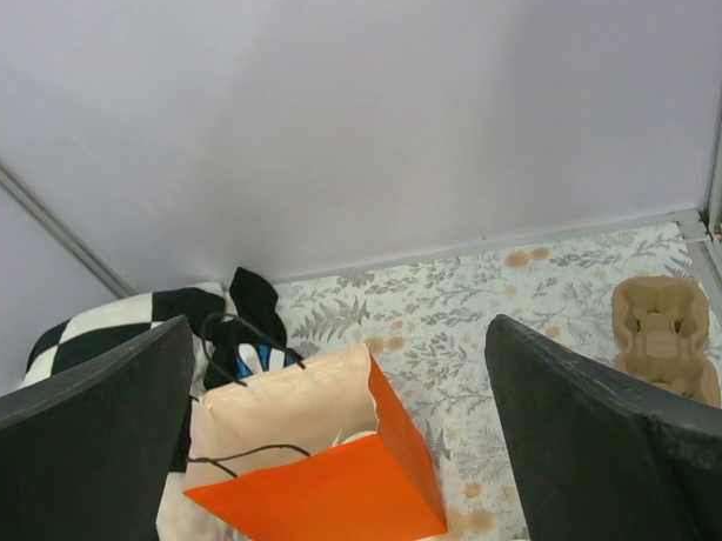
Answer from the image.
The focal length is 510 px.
Q1. How far ahead of your fingertips is the orange bag @ (332, 482), counting only the way the gripper faces?
A1. Approx. 7.7 cm.

Q2. How far left/right must the TCP travel to sit in line with the orange bag @ (332, 482)?
A2. 0.8 cm to the left.

